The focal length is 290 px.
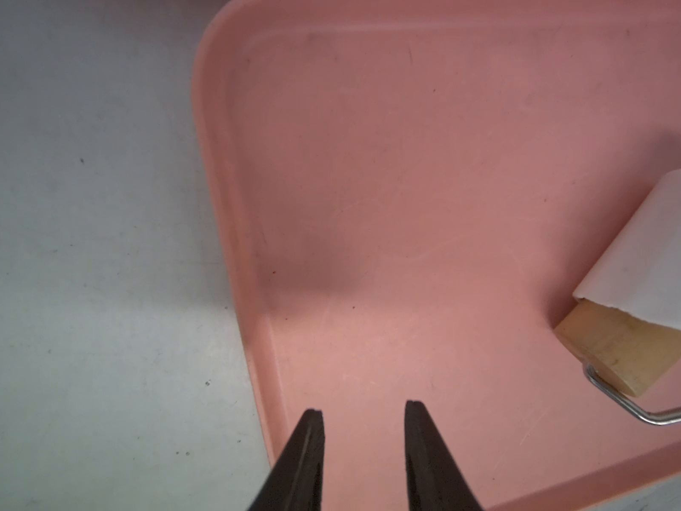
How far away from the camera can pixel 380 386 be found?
5.82 inches

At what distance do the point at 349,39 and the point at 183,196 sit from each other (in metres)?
0.084

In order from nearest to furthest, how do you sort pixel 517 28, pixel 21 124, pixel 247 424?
pixel 21 124, pixel 517 28, pixel 247 424

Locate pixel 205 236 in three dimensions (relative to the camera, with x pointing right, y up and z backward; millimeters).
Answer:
(-54, 7, -116)

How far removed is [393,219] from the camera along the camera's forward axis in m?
0.127

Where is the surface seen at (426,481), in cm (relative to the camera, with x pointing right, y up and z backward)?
(2.0, -4.9, -6.6)

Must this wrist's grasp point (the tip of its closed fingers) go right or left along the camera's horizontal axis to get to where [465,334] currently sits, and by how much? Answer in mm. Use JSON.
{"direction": "right", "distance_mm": 64}

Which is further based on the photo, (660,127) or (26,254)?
(660,127)

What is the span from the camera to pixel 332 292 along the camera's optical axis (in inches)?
5.16

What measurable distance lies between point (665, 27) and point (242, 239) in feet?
0.693

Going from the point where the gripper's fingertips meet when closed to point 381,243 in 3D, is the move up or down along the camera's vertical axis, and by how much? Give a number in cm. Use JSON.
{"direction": "up", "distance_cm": 5.5}

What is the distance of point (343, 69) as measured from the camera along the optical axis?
110mm

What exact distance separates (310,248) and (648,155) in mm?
176

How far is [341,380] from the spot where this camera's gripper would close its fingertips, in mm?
48

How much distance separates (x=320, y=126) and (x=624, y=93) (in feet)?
0.475

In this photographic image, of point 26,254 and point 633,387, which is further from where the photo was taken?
point 633,387

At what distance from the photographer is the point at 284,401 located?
0.140 m

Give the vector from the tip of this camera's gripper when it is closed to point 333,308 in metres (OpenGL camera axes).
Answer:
(-0.004, 0.027, -0.038)

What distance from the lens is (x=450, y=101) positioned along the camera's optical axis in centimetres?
12.0

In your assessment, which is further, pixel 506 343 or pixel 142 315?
pixel 506 343

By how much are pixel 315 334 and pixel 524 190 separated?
0.386ft

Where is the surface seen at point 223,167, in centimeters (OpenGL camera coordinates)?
(-4.5, 3.1, -11.0)

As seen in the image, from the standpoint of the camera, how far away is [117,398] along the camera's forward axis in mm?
124

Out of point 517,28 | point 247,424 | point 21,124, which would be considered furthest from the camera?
point 247,424

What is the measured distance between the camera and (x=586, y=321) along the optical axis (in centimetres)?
14.2

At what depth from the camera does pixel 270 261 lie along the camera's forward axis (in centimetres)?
12.3

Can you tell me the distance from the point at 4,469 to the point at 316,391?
0.440 feet
